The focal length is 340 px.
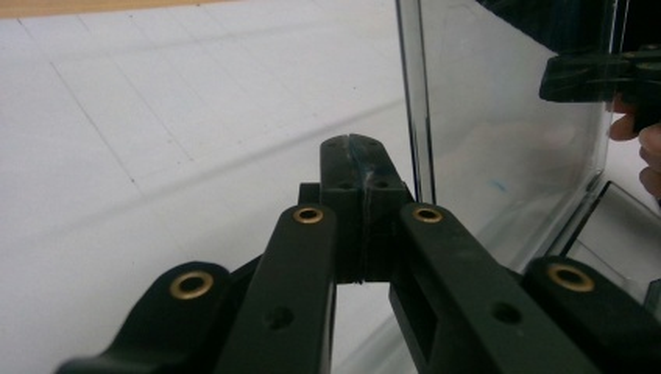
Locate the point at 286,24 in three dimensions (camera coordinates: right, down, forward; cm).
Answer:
(-4.1, -14.8, 30.6)

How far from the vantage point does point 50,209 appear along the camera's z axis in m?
0.146

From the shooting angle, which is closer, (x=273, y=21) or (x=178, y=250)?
(x=178, y=250)

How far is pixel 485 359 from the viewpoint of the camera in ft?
0.150

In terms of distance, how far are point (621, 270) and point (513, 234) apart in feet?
0.258

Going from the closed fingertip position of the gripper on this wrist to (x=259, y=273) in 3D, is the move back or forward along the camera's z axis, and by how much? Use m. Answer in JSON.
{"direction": "back", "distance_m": 0.047}

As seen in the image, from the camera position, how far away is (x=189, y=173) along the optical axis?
177 mm

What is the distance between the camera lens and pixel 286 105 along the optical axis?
234 mm

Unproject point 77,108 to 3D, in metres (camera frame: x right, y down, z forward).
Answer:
(-0.139, -0.043, 0.184)

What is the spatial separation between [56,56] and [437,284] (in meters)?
0.253

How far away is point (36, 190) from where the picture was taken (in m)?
0.149

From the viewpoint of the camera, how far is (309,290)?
5.7 centimetres

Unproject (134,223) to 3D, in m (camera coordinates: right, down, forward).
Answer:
(-0.089, 0.016, 0.152)

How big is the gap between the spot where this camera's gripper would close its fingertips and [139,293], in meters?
0.098

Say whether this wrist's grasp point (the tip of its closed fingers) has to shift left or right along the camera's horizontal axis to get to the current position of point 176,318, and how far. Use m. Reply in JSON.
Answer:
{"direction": "left", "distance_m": 0.029}

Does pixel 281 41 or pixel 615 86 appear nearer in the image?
pixel 615 86

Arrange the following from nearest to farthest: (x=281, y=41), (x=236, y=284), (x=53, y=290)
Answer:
(x=236, y=284)
(x=53, y=290)
(x=281, y=41)

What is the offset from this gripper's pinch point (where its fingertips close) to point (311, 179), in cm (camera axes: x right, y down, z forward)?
(-1.6, 0.0, 9.0)

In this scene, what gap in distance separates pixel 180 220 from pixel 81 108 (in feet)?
0.302

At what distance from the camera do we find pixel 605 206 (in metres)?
0.264

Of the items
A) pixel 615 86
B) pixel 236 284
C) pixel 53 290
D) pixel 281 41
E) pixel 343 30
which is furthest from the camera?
pixel 343 30

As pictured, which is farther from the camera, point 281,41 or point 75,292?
point 281,41

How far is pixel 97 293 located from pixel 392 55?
0.978 feet

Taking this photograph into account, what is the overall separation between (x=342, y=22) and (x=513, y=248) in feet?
0.864

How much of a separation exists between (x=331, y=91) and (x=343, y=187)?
0.188 meters

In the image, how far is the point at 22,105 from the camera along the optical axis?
0.574 ft

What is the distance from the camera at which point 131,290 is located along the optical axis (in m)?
0.135
